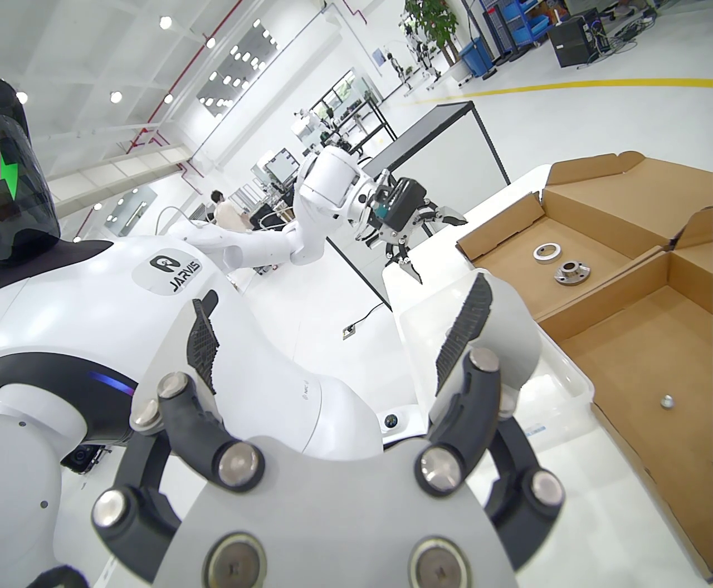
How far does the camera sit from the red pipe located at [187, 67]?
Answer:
about 4.73 m
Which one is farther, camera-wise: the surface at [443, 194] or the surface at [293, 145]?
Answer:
the surface at [293, 145]
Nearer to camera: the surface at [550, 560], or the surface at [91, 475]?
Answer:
the surface at [550, 560]
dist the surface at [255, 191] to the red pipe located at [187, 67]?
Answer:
about 2.54 m
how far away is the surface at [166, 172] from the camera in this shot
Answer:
about 5.51 m
